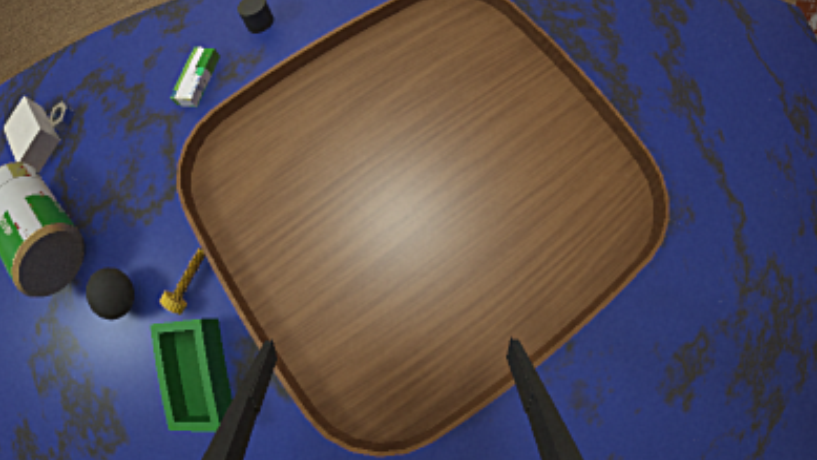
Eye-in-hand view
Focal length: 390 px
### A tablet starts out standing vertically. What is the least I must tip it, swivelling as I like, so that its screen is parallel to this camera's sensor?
79 deg.

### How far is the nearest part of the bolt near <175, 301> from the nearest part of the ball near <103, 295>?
2.6cm.

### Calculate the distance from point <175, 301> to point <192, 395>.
6.9cm.

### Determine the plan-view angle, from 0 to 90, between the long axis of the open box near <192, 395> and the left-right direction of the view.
79 deg.

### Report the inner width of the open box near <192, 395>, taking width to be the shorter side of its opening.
3.0cm.

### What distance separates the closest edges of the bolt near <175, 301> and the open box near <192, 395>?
0.5cm.

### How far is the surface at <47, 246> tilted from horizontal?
89 deg.

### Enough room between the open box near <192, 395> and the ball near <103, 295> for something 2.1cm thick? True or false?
True.

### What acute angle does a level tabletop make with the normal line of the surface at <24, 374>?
90 deg.

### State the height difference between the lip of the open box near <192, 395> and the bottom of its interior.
2.0cm.

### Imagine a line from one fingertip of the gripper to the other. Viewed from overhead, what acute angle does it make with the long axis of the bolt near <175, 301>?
59 deg.

